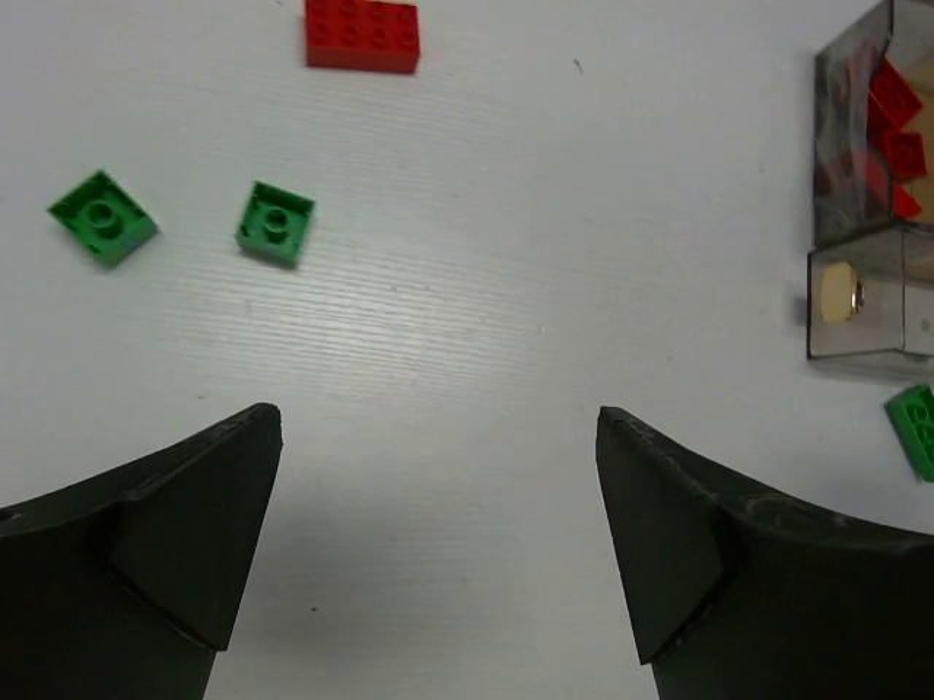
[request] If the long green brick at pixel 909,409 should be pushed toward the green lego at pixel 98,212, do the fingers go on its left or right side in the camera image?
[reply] right
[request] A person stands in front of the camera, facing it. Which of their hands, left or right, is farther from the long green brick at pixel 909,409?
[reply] right
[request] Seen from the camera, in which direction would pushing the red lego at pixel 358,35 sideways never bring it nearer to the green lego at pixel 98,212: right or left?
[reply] right
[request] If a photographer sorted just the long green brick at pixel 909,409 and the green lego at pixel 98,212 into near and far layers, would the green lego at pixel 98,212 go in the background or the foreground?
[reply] the foreground
